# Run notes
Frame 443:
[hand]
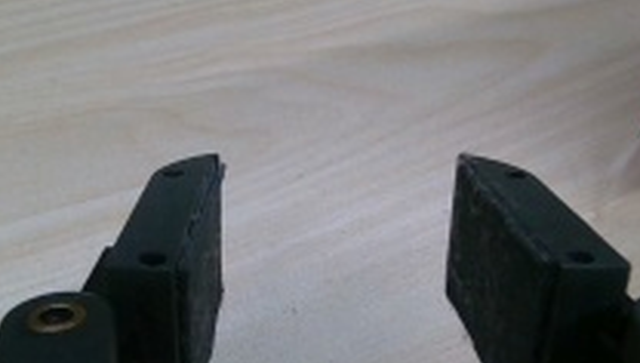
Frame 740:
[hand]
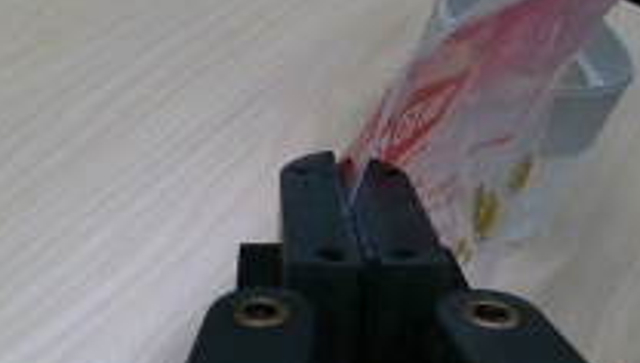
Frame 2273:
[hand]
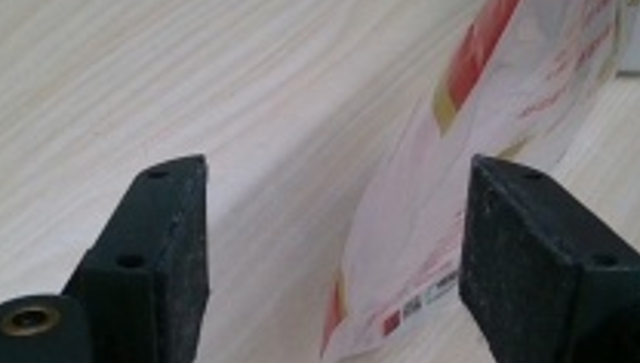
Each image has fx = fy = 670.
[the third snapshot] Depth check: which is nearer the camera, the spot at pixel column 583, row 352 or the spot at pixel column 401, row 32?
the spot at pixel column 583, row 352
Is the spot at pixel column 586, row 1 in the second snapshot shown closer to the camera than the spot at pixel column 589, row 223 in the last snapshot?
no
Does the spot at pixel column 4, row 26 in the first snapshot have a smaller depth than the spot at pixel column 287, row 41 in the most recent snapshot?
yes
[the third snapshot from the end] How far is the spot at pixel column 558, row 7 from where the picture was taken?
229 millimetres
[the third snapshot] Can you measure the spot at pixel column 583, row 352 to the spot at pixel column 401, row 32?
267 millimetres
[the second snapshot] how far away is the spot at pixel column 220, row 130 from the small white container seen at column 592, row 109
186 millimetres
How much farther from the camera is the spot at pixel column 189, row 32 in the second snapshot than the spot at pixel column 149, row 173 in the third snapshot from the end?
246 millimetres
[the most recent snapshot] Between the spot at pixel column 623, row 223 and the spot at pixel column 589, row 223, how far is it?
214 millimetres
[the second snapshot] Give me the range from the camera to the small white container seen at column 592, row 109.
270 millimetres
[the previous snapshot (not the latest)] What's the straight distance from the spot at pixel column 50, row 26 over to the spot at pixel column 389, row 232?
369 millimetres
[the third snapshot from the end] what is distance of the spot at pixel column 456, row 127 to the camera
192 millimetres
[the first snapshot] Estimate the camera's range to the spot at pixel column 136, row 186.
169 millimetres
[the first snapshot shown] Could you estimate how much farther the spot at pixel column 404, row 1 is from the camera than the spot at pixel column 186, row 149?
45 millimetres
